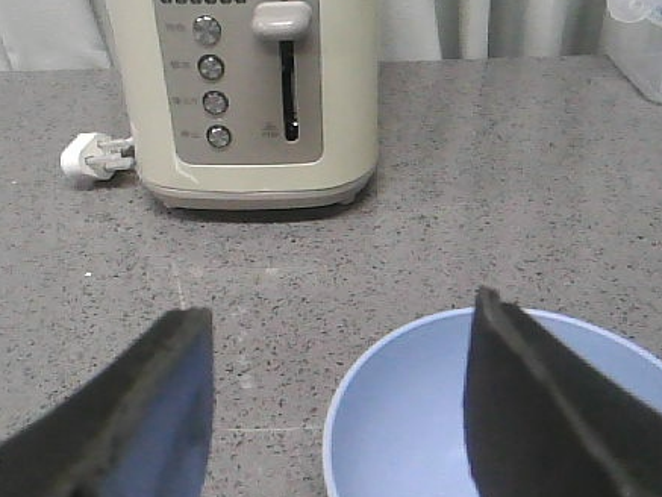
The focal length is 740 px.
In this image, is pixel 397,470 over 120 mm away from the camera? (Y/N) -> Y
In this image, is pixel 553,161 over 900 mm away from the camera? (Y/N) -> N
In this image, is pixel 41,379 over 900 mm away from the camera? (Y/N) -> N
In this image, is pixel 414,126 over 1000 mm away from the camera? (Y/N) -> N
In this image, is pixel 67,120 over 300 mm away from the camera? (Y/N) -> Y
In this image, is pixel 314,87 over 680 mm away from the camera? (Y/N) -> N
